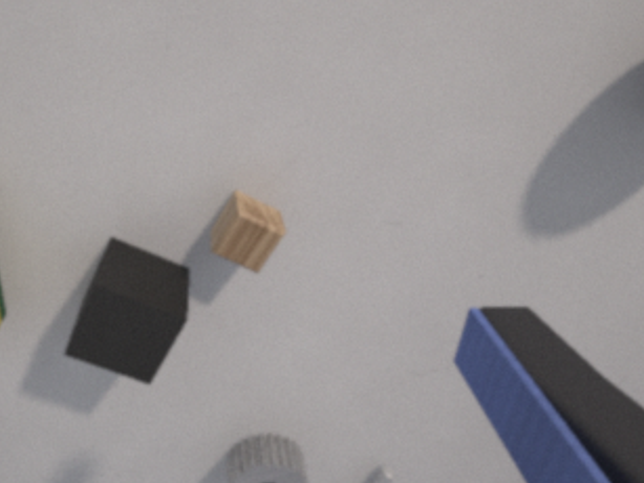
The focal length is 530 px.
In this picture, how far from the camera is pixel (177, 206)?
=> about 19.9 cm
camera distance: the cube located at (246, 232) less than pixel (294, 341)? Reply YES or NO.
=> YES
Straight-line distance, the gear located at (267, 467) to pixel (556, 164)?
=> about 18.0 cm
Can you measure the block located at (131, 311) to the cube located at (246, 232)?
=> about 5.0 cm
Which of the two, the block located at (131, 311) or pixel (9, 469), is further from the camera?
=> pixel (9, 469)
